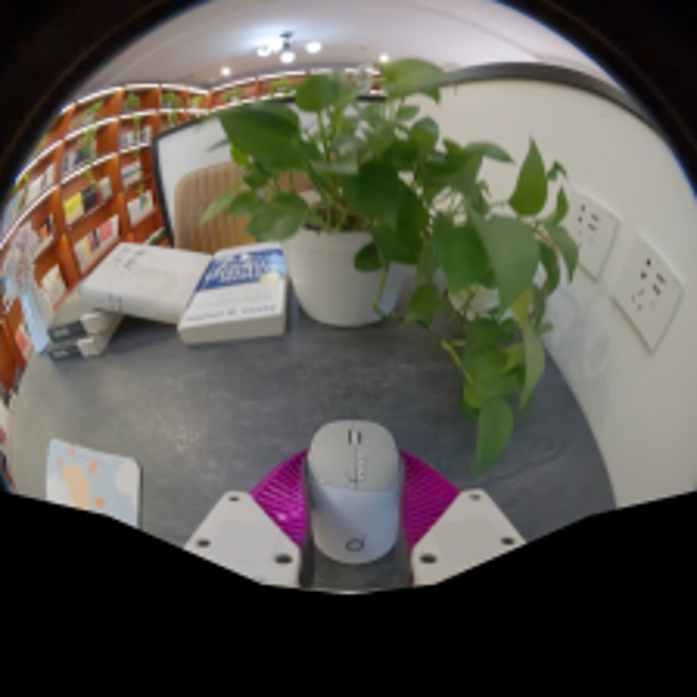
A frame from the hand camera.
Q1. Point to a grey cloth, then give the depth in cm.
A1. I can't answer that: there isn't a grey cloth in the photo.

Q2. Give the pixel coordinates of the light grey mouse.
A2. (356,490)

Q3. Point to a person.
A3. I can't see the person here.

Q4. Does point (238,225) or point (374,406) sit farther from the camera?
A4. Point (238,225)

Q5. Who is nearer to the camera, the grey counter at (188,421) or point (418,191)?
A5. Point (418,191)

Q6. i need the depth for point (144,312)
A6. Approx. 29.5 cm

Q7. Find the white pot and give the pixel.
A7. (337,281)

